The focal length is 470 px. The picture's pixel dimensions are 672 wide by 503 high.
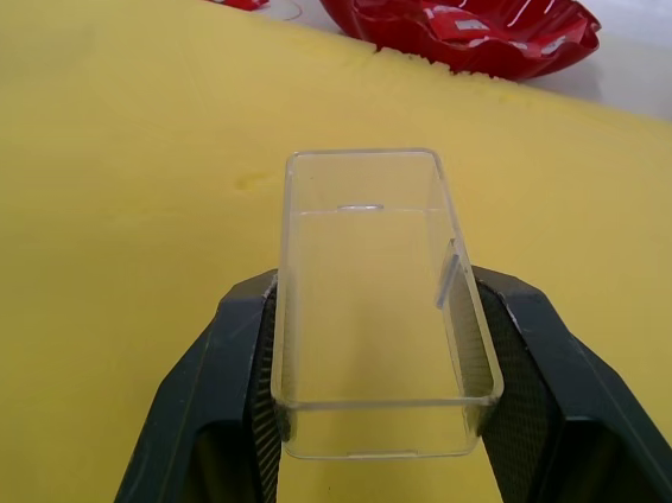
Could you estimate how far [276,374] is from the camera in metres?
0.070

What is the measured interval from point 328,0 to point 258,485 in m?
0.343

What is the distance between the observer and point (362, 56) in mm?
280

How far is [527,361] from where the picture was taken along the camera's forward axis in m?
0.065

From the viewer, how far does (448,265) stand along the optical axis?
94 mm

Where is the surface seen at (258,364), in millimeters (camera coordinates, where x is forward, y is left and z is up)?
(66, 11, -16)

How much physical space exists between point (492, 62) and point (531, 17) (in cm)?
15.5

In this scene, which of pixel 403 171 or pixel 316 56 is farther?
pixel 316 56

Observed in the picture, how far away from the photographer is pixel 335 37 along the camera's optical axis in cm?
29.5

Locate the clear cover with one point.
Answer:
(372, 299)

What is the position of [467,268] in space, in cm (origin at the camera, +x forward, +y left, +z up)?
(8.5, -2.4, -0.3)

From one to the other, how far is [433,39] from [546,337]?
0.901 feet

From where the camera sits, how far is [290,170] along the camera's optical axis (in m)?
0.112

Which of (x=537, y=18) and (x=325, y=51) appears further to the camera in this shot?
(x=537, y=18)

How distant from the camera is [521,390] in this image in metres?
0.066

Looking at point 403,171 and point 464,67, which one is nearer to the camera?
point 403,171

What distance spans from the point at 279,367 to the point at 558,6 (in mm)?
435

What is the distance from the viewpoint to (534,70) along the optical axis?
1.031 ft
